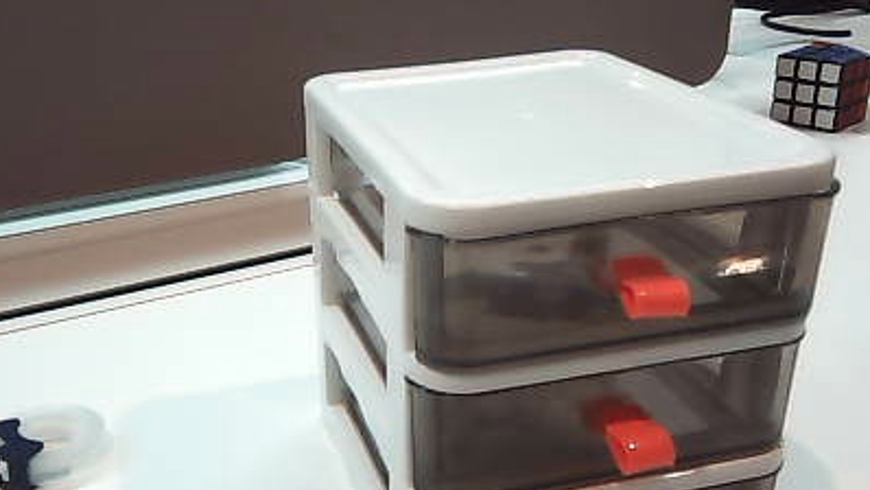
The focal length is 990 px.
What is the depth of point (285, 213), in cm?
72.1
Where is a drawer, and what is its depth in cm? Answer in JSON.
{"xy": [530, 440], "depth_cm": 30.6}
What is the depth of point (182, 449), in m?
0.447
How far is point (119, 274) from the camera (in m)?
0.630
